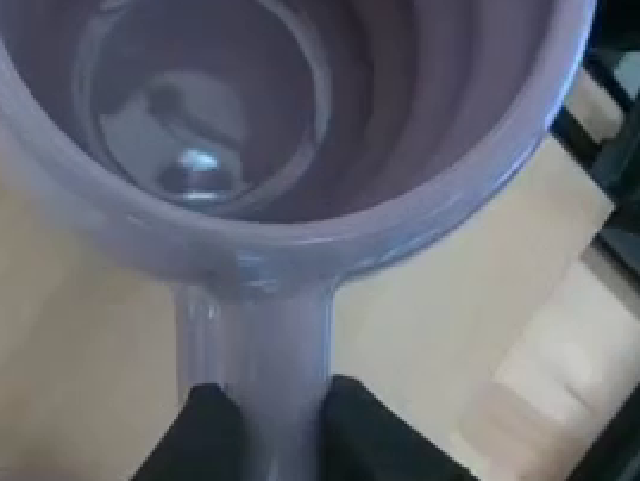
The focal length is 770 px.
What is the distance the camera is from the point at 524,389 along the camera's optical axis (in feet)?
1.125

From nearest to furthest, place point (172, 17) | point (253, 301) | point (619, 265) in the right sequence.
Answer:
point (253, 301), point (172, 17), point (619, 265)

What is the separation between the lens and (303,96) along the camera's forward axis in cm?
15.8

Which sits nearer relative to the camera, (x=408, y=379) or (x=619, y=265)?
(x=408, y=379)

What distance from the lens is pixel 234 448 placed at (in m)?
0.084

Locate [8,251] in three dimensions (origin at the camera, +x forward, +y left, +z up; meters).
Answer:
(0.189, 0.080, -0.003)

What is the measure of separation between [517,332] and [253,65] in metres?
0.156

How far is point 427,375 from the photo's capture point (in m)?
0.260

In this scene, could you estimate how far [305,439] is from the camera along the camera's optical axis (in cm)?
9.9

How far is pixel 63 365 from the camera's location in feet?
0.661

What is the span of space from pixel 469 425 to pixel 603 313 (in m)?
0.076

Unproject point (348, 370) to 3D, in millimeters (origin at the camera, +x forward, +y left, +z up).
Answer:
(245, -8, -41)

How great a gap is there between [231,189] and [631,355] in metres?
0.268

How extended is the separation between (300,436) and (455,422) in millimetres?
182

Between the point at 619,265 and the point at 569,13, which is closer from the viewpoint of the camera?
the point at 569,13

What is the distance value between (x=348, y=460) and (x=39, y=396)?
14.4 cm

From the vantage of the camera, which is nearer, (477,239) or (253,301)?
(253,301)

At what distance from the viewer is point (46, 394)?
201mm

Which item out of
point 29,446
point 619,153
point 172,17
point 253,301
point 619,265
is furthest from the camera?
point 619,265

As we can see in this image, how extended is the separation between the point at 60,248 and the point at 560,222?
0.535ft

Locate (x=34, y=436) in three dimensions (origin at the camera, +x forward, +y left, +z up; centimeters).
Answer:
(20.2, 7.9, -5.4)

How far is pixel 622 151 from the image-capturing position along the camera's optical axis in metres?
0.298

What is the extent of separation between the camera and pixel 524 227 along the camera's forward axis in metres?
0.264
